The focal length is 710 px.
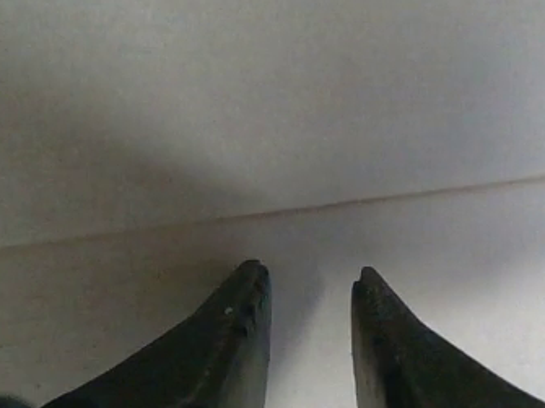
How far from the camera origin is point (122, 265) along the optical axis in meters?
0.134

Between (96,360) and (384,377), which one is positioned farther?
(96,360)

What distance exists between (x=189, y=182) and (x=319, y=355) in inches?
2.23

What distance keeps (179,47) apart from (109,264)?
42 millimetres

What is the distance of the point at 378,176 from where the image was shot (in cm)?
16.7

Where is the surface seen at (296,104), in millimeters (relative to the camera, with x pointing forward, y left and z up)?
(148, -5, 21)

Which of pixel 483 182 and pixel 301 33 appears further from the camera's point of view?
pixel 483 182

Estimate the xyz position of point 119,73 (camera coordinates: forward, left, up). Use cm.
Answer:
(12.5, 2.7, 2.3)

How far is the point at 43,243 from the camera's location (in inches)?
4.89

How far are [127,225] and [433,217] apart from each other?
85mm

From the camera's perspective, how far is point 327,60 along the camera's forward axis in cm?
15.0

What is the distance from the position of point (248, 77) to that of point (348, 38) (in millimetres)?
27

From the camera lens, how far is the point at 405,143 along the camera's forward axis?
169 millimetres

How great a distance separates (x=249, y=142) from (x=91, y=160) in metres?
0.033

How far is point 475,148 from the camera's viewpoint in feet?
0.607

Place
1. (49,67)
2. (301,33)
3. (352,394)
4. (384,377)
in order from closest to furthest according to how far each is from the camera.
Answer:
(384,377) → (49,67) → (301,33) → (352,394)

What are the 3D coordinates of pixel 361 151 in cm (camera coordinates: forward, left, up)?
(16.2, -2.1, 1.2)

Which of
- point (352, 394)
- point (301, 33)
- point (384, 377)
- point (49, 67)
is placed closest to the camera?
point (384, 377)

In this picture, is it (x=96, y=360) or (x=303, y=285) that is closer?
(x=96, y=360)

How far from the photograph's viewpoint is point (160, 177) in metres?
0.134

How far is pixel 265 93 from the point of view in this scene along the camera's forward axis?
143mm

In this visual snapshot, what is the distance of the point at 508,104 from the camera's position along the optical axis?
0.187m
